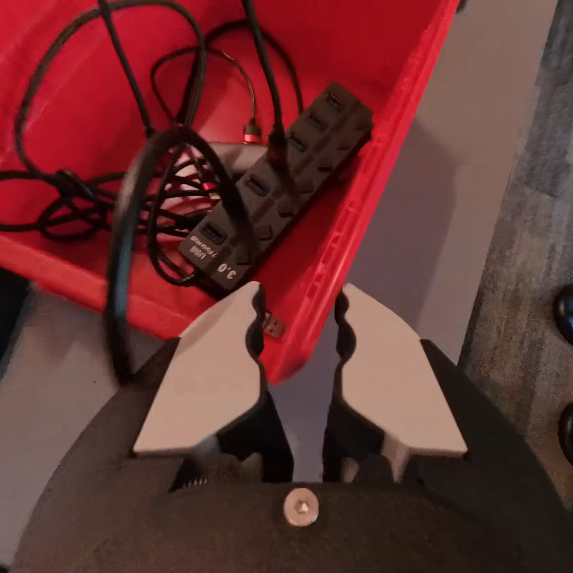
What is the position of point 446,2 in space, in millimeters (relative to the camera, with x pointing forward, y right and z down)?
(181, 96, -168)

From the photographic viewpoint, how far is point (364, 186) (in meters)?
0.15

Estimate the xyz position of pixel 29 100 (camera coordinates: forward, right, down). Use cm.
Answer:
(17.5, -14.0, -10.1)

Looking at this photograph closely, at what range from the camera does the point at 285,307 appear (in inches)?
8.64

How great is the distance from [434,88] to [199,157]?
0.23m

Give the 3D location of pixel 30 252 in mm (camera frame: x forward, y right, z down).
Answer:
(167, -137, -17)

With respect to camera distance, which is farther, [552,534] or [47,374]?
[47,374]

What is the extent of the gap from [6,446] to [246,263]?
0.609 feet

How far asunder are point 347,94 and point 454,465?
244mm

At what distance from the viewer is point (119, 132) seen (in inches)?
9.73

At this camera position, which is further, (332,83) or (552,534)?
(332,83)

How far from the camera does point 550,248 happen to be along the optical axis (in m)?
1.08

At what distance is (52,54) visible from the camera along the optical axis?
7.03 inches

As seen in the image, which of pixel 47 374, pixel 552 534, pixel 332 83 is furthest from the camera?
pixel 332 83

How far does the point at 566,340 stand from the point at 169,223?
4.411 ft

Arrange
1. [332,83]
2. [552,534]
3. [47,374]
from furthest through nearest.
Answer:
[332,83] > [47,374] > [552,534]

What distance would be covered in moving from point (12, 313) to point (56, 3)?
7.31 inches

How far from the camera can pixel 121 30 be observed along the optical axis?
223mm

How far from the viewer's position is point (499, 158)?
0.27m

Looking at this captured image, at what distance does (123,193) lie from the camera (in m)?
0.08

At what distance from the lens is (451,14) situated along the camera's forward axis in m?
0.17

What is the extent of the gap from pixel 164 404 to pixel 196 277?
0.14 meters

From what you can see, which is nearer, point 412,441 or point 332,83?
point 412,441
